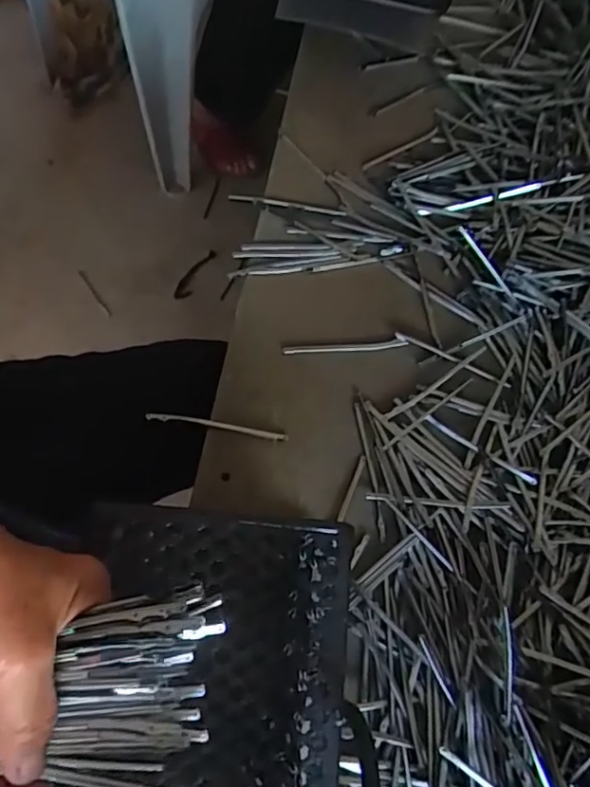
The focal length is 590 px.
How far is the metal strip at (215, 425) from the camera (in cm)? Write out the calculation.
Edges: (146, 414), (287, 437)
Physical size ~ 10.6 cm
Size in pixels = sqrt((287 - 146)**2 + (437 - 414)**2) = 143 px
Depth = focal length * physical size / size in pixels = 590 * 10.6 / 143 = 43.7 cm
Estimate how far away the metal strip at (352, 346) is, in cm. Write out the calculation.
Edges: (281, 352), (408, 343)
Physical size ~ 10.3 cm
Size in pixels = sqrt((408 - 281)**2 + (352 - 343)**2) = 127 px
Depth = focal length * physical size / size in pixels = 590 * 10.3 / 127 = 47.9 cm
